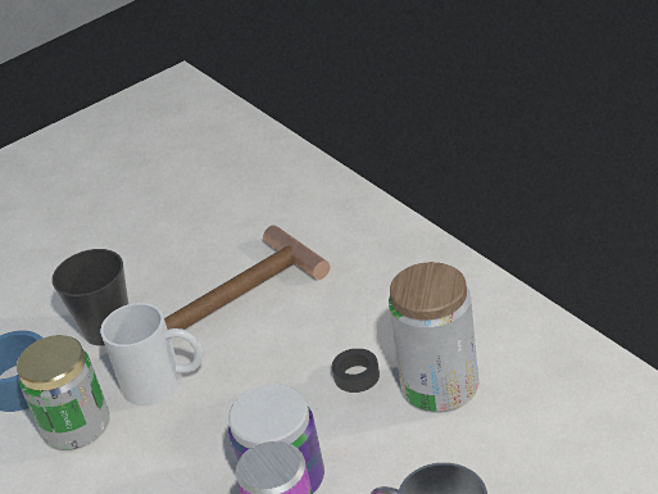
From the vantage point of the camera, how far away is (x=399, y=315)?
3.969 ft

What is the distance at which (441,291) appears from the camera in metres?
1.203

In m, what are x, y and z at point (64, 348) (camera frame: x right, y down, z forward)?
(-0.291, 0.112, 1.277)

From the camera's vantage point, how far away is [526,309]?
4.539 feet

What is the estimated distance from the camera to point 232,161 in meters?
1.724

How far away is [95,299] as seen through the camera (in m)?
1.381

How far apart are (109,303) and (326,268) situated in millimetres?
276

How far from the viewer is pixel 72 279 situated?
1.444 meters

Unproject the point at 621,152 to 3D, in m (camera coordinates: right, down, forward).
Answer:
(0.648, -0.210, 2.672)

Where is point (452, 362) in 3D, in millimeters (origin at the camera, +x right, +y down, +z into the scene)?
(127, 120, 1228)

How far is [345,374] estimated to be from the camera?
4.312 feet

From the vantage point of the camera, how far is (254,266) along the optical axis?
1.480m

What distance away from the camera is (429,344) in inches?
47.59
